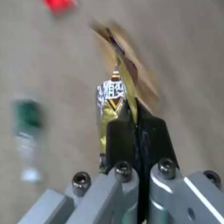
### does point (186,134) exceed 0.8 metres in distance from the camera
no

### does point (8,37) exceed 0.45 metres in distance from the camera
yes

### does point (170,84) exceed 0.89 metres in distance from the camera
no

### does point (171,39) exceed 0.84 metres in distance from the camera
no

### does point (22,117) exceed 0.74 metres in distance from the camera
no

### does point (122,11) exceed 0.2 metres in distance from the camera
yes

